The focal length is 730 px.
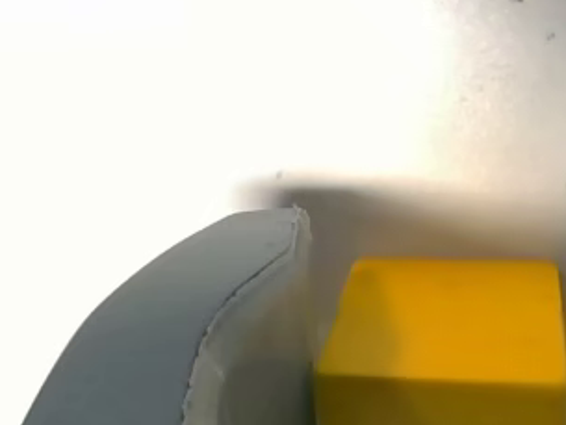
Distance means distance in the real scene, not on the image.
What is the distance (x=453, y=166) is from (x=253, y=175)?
40 millimetres

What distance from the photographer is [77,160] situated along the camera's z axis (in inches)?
6.33

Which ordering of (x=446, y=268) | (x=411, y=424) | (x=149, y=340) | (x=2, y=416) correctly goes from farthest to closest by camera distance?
(x=2, y=416) > (x=446, y=268) > (x=411, y=424) > (x=149, y=340)

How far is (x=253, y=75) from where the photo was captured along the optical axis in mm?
141

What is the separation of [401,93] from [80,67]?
0.213 feet

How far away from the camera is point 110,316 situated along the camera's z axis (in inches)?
3.72

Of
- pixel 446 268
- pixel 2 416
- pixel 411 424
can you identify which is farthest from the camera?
pixel 2 416

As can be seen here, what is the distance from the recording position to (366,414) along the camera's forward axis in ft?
0.376

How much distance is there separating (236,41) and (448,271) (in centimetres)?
6.0

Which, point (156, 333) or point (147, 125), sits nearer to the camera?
point (156, 333)

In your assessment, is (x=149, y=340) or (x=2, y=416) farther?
(x=2, y=416)

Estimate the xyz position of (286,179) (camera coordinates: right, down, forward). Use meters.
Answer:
(0.001, -0.006, 0.149)

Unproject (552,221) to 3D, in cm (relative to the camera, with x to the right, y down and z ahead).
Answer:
(5.2, 0.2, 13.8)

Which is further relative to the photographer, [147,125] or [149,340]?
[147,125]

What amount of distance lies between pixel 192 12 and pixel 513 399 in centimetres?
9.0

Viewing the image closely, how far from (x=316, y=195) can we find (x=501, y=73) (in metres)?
0.043

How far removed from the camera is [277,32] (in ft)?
0.448

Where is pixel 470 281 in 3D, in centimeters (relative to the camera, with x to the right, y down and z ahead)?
(3.6, 1.3, 13.6)

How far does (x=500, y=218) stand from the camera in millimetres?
140

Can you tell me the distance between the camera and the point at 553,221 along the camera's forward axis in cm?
13.7

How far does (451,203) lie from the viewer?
0.141 m

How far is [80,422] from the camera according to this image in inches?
3.08
